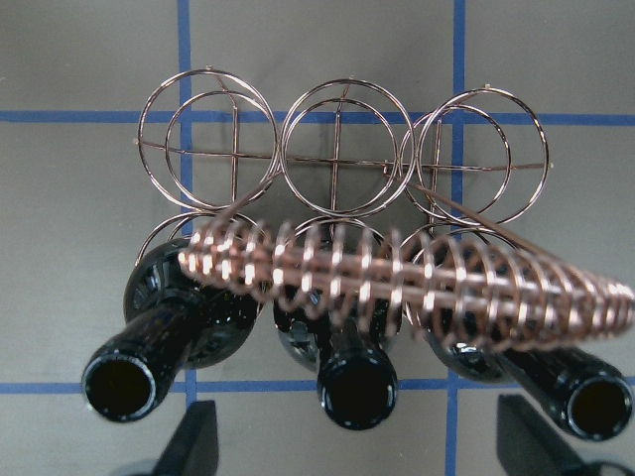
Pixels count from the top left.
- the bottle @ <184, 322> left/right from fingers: 6.5 centimeters left.
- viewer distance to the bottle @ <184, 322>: 17.8 centimeters.
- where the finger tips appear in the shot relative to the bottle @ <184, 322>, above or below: Below.
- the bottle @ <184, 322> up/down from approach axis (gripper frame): 2.4 centimeters up.
